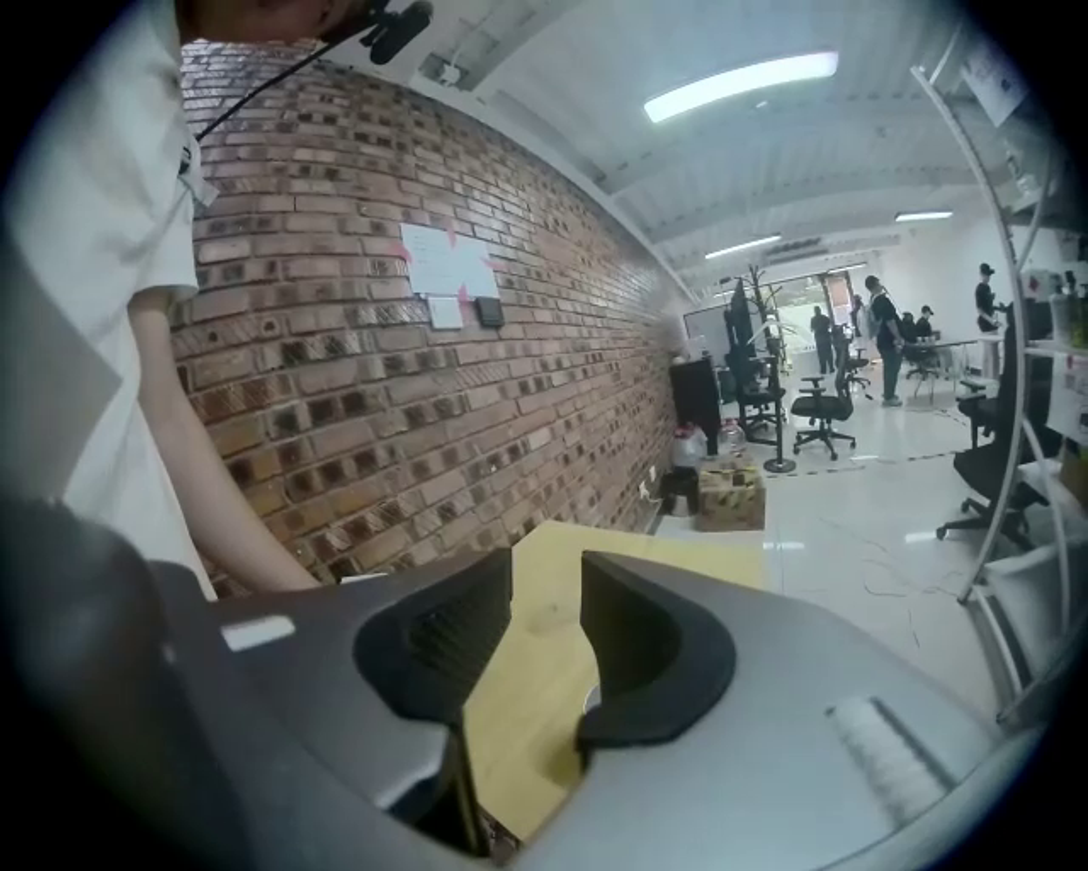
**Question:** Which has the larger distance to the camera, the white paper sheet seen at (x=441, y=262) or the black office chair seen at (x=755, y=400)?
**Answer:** The black office chair.

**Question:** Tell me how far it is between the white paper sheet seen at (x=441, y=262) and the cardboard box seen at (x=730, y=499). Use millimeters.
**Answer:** Approximately 1790 mm.

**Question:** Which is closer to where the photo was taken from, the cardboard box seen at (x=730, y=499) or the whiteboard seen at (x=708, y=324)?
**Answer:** The cardboard box.

